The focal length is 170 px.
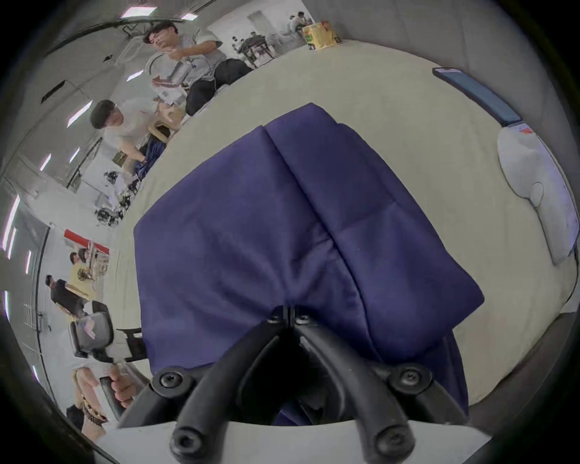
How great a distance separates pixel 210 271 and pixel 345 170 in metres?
0.136

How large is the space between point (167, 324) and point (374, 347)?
0.639ft

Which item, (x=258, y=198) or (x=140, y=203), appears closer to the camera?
(x=258, y=198)

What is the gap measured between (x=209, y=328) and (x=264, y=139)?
18.2 cm

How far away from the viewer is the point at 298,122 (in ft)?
0.481

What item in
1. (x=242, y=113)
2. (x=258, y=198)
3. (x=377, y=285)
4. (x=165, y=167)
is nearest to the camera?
(x=377, y=285)

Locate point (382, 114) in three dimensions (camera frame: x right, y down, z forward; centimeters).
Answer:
(10.2, -13.0, 14.1)

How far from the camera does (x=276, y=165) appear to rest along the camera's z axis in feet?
0.460

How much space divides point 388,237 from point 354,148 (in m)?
0.078

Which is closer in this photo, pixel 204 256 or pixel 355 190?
pixel 355 190

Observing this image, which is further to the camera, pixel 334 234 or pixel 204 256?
pixel 204 256

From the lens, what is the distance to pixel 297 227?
4.68 inches

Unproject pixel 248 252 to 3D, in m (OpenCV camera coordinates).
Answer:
(-0.032, 0.015, 0.129)

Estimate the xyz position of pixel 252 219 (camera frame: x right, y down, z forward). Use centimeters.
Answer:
(-3.0, -1.1, 13.6)

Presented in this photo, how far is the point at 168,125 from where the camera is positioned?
1048 mm

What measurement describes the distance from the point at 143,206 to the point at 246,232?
1.915 ft

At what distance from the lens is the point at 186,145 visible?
43.6cm

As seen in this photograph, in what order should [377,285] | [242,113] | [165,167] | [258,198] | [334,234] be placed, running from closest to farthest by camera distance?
[377,285], [334,234], [258,198], [242,113], [165,167]

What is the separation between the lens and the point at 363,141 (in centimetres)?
13.2

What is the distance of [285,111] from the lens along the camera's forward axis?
0.226 meters

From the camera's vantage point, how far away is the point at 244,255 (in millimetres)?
129

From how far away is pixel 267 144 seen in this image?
0.151 m

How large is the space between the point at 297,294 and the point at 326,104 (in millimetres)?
234
